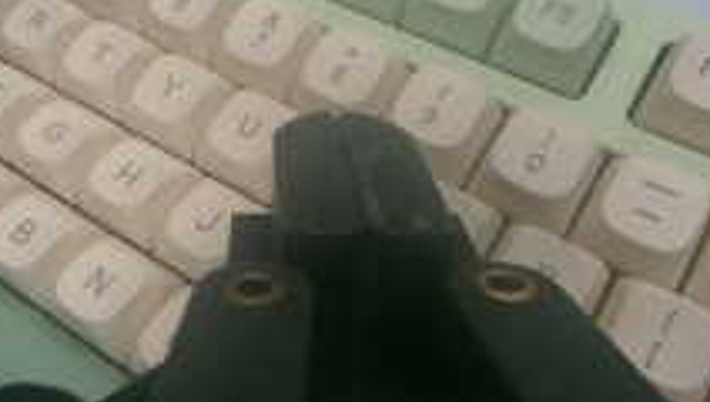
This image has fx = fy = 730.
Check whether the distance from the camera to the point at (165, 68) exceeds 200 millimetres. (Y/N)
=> N
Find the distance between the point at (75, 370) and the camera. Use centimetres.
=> It's roughly 11.5 centimetres from the lens.
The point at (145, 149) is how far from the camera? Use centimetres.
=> I'd estimate 13.3 centimetres.
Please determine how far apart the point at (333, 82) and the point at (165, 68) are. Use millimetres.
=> Roughly 34 millimetres in a straight line.
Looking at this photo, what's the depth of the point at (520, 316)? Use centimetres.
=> Approximately 6.9 centimetres.
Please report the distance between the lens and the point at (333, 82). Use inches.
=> Roughly 5.3 inches.
